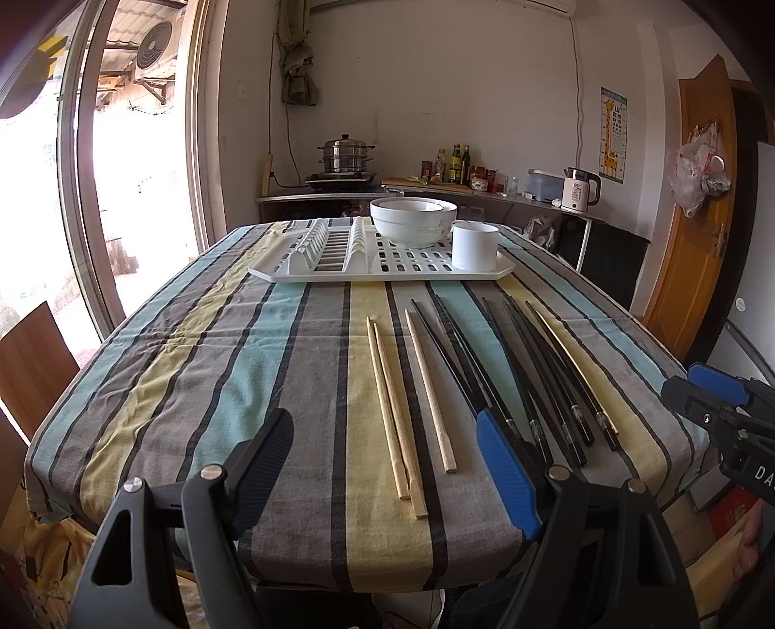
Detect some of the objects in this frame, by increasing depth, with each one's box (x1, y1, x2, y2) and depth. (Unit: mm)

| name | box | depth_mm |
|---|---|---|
| wooden chopstick | [366, 317, 410, 499] | 148 |
| black chopstick | [504, 301, 587, 467] | 156 |
| wooden chopstick | [404, 309, 457, 473] | 166 |
| black chopstick | [526, 301, 621, 451] | 176 |
| wooden chopstick | [372, 322, 427, 518] | 177 |
| black chopstick | [482, 298, 554, 465] | 208 |
| white cup | [452, 221, 499, 273] | 378 |
| white bowl | [371, 197, 457, 248] | 446 |
| white dish rack | [248, 217, 515, 283] | 461 |
| white electric kettle | [561, 167, 601, 212] | 1109 |
| plastic storage container | [525, 169, 565, 203] | 1319 |
| plastic bag | [523, 215, 556, 251] | 1484 |
| glass bottle | [448, 144, 462, 184] | 1505 |

